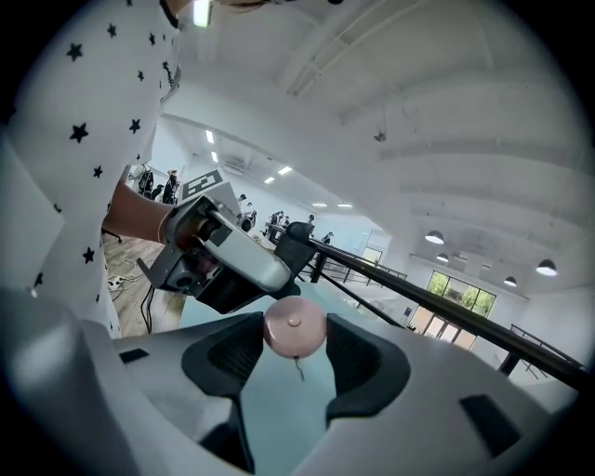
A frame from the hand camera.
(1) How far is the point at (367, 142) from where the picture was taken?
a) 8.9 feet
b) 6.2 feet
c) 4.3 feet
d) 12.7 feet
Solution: a
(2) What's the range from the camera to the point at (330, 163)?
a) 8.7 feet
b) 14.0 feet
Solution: a
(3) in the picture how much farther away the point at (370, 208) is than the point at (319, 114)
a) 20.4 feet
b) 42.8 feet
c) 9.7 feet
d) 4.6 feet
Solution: d
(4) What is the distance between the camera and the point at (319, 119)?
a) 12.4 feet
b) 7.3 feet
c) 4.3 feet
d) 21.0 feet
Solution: b
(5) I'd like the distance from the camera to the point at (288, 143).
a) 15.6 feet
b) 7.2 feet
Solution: b
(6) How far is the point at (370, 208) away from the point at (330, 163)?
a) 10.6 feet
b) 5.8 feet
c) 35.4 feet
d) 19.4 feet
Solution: b
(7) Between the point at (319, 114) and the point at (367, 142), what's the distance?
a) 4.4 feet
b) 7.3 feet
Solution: a
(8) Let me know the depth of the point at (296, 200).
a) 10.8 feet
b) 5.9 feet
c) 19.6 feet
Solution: c
